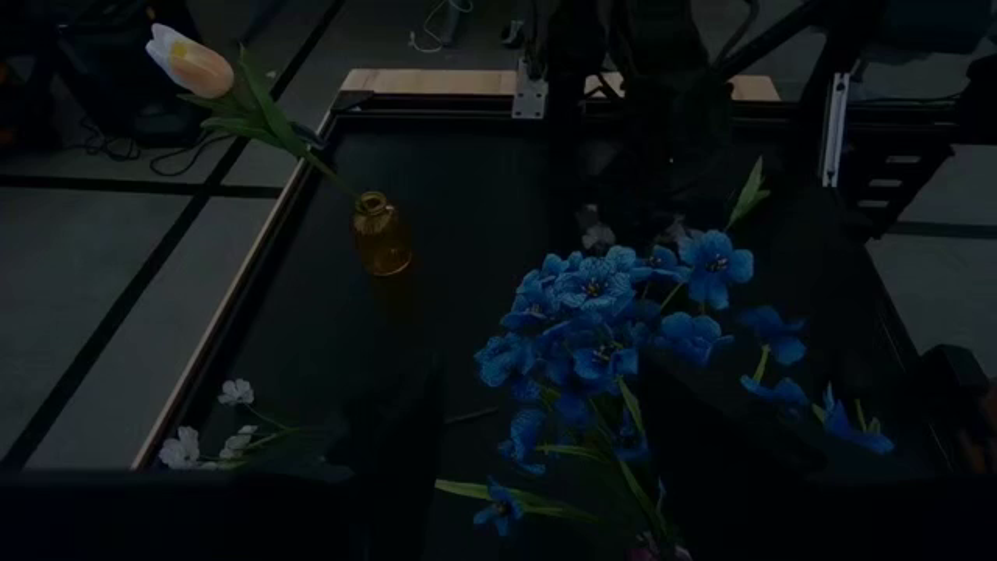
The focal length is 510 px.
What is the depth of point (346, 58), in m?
2.727
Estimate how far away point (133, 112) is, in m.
2.227
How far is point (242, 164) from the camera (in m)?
2.165
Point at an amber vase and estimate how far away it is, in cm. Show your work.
Pixel: (379, 228)
Edge pixels: (369, 192), (391, 274)
Span in pixels = sqrt((391 - 369)^2 + (274 - 192)^2) = 85 px
Actual span: about 10.1 cm
Depth = focal length * actual span / span in pixels = 510 * 10.1 / 85 = 60.6 cm
